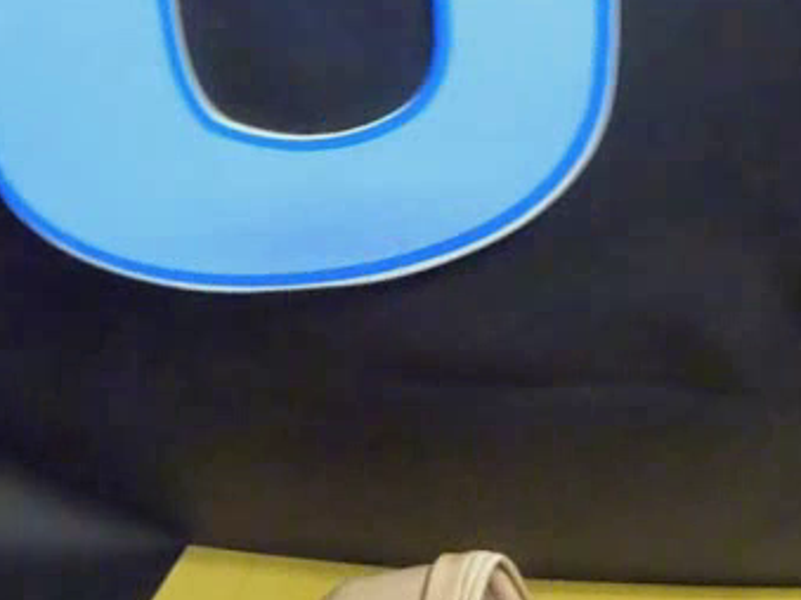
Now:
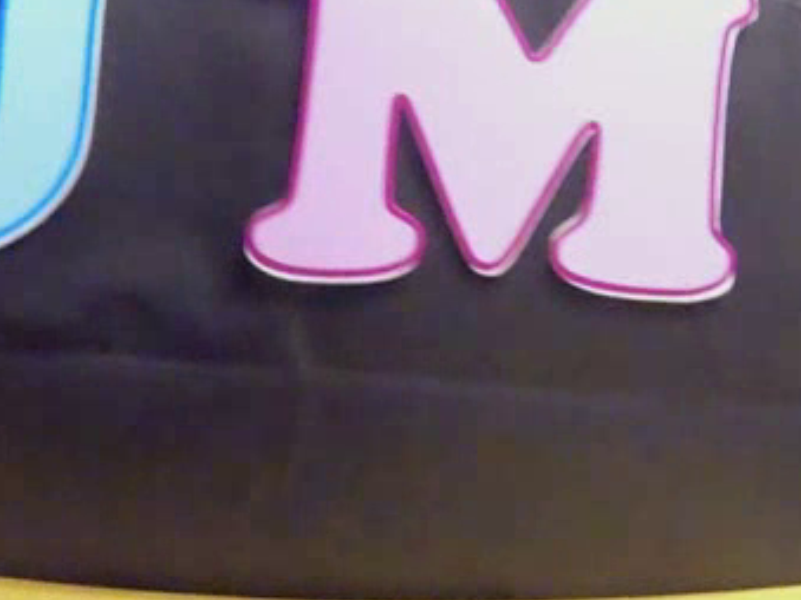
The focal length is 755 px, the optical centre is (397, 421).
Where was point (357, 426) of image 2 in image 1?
out of view
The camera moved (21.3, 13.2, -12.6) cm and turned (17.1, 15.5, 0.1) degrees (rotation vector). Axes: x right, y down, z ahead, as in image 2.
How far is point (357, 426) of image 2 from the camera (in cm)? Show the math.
In image 1: out of view, so can't triangulate
Depth by eye ≈ 56.2 cm
